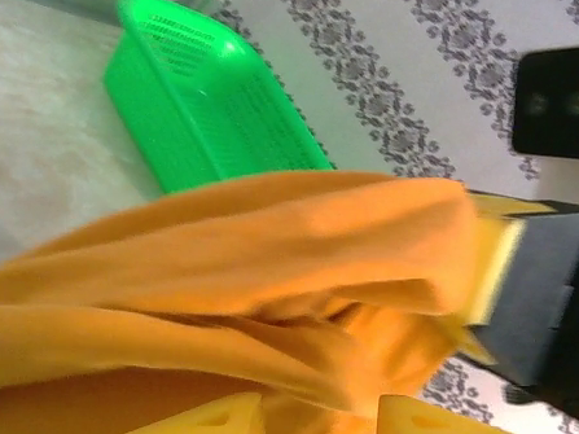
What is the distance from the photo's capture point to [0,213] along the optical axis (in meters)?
0.409

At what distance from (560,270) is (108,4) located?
70.5 centimetres

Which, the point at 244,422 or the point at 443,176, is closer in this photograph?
the point at 244,422

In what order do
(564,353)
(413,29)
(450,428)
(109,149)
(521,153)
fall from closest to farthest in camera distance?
(450,428) → (564,353) → (521,153) → (109,149) → (413,29)

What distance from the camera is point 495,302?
0.468ft

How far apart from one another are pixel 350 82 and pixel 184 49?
0.223m

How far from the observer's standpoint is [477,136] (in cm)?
61.9

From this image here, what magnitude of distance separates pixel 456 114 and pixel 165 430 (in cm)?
61.9

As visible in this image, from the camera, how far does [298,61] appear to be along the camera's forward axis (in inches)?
28.67

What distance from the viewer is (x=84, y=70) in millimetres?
591

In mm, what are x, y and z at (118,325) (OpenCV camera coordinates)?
(-33, 21, 100)

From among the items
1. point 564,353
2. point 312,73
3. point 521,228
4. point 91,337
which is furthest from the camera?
point 312,73

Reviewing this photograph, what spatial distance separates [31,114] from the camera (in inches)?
19.36

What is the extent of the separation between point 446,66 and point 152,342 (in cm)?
61.1

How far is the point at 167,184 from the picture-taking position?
0.558 meters

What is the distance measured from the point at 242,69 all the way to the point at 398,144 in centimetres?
24.9

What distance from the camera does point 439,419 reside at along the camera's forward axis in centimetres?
7.8

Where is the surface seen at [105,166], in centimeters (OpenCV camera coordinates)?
(-18.6, -5.1, 52.8)

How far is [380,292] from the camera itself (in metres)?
0.123

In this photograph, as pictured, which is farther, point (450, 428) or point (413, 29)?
point (413, 29)

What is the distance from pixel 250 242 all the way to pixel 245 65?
0.661 metres

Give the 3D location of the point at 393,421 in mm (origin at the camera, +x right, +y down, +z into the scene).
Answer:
(16, 32, 77)

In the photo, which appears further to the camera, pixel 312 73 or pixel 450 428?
pixel 312 73
